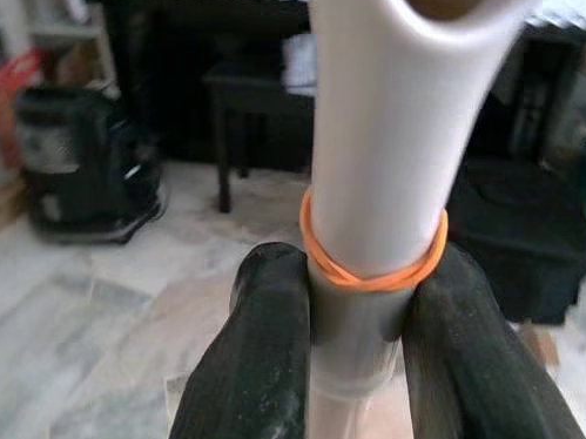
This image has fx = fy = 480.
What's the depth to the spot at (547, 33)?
1181mm.
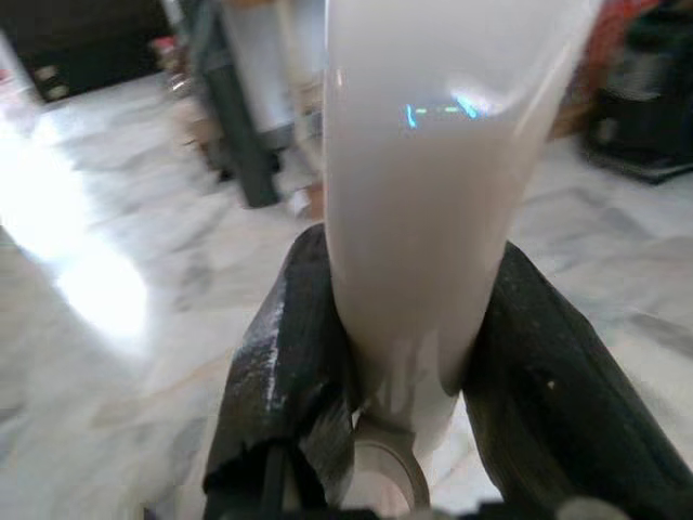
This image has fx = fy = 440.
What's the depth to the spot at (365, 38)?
64mm.
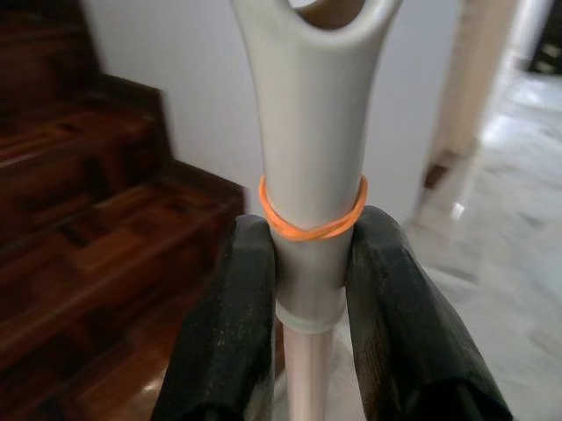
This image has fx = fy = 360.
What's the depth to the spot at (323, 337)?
109mm.
